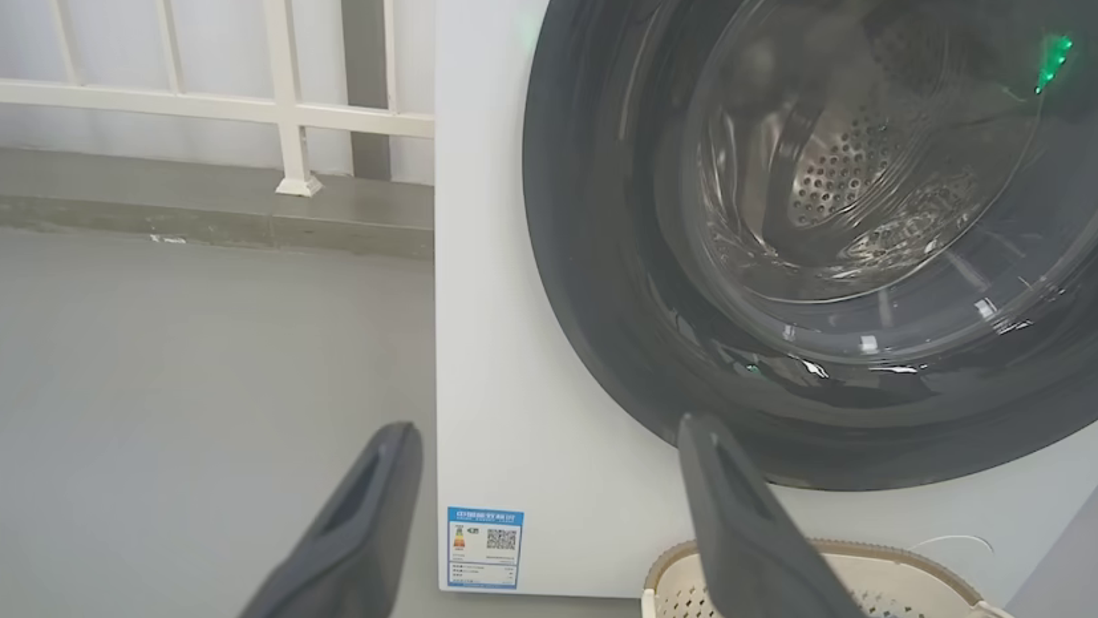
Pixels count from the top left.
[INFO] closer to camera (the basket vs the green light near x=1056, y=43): the green light
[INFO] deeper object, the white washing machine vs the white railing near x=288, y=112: the white railing
